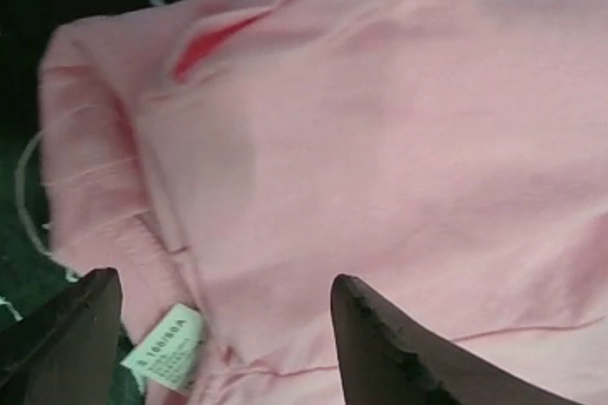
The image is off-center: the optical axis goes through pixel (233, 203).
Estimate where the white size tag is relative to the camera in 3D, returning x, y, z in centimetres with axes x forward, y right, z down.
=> (22.2, -2.3, 5.2)
